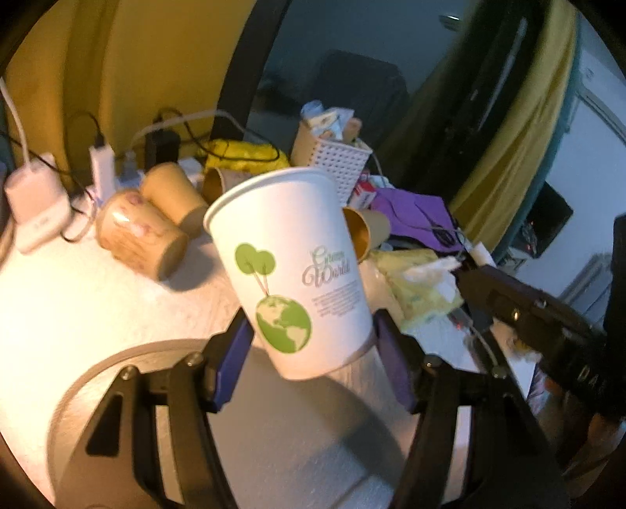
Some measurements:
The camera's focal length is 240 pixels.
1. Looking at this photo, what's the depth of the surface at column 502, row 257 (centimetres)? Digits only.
83.5
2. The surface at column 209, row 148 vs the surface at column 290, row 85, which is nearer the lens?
surface at column 209, row 148
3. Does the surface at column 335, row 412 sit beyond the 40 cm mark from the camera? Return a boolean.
False
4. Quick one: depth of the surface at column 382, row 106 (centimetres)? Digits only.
59.3
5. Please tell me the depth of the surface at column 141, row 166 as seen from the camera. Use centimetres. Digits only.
25.0
